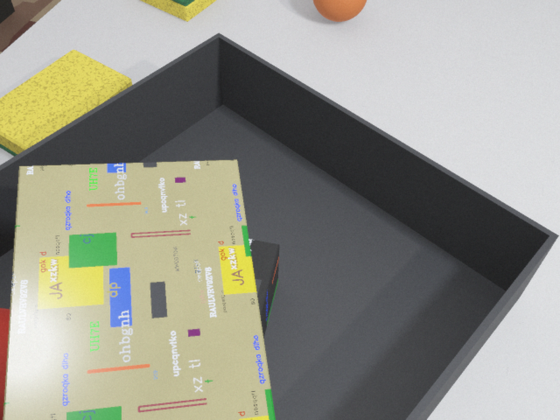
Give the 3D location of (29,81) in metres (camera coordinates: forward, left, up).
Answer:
(0.539, 0.218, 0.111)

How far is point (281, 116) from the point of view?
507 millimetres

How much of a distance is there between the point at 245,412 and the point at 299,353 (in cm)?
13.5

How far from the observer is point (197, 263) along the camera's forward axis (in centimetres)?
31.1

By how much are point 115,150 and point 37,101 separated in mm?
98

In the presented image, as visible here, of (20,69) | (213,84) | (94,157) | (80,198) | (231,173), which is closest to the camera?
(80,198)

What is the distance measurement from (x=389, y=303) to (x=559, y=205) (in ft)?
0.573

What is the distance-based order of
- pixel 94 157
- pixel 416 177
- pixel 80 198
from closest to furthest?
1. pixel 80 198
2. pixel 416 177
3. pixel 94 157

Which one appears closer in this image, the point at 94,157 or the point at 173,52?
the point at 94,157

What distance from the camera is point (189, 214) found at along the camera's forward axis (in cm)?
32.4

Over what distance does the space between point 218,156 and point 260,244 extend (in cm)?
13.8

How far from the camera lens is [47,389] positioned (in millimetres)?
268

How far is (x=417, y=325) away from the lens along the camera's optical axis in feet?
1.390

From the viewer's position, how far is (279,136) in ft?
1.724

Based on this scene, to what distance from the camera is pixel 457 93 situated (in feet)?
1.904

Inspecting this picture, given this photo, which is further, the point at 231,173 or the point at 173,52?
the point at 173,52

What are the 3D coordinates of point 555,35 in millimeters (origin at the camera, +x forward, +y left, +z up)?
(641, -284, 180)

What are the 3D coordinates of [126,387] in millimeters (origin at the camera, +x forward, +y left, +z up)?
(274, 68, -78)

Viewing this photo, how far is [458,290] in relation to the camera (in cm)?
44.2

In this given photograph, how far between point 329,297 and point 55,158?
216mm

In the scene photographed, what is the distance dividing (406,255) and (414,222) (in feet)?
0.087

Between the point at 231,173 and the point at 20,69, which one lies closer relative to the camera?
the point at 231,173

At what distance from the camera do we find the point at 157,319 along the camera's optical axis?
0.292 m
